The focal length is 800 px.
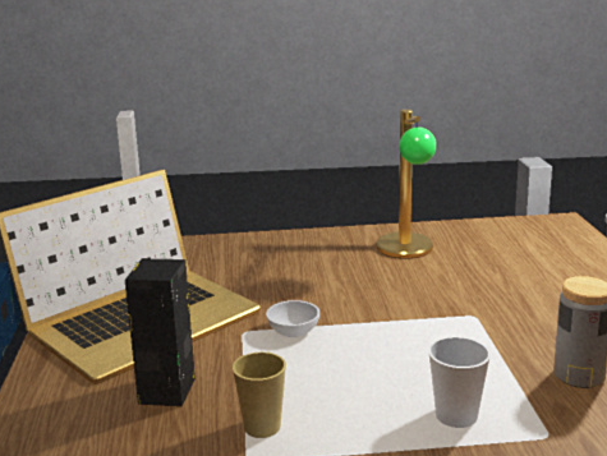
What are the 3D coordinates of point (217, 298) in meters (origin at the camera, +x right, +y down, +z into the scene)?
(-0.155, 0.127, 1.448)

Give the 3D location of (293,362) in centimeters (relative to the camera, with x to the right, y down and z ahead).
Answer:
(-1.6, 21.0, 126.0)

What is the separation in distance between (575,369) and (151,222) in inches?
31.40

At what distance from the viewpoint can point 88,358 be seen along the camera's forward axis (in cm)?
126.5

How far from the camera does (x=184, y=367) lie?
116.1cm

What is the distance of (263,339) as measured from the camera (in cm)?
132.9

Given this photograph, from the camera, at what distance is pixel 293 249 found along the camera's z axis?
1677 mm

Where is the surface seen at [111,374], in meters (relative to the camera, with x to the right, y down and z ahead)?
(-0.292, 0.223, 1.229)

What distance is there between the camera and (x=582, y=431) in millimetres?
1076

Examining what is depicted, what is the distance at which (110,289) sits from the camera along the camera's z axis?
1457 millimetres

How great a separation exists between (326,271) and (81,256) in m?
0.466

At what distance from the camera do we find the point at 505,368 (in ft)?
4.018

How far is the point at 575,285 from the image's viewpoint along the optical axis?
1.146 metres

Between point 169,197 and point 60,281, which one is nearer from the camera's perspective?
point 60,281

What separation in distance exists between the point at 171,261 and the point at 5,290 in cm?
173.6

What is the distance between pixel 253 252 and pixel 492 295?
50.3 cm

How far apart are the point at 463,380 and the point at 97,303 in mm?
699

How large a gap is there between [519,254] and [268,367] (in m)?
0.722

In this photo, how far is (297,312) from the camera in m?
1.377
